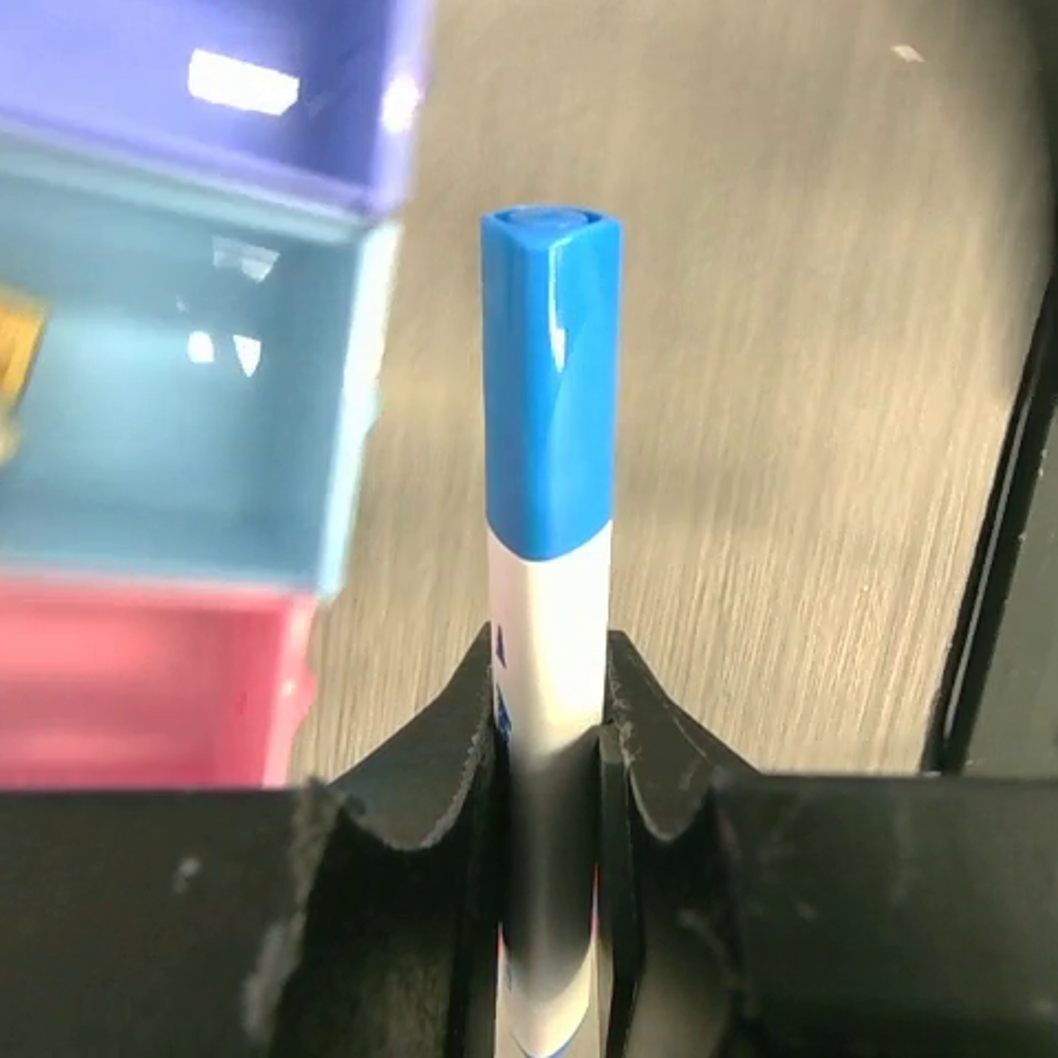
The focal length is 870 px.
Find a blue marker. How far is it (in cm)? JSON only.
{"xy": [552, 258], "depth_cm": 7.5}
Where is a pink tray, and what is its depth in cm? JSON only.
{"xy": [3, 682], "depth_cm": 21.9}
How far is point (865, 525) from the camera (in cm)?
33.8
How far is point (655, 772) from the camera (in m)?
0.084
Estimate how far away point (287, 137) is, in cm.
21.6
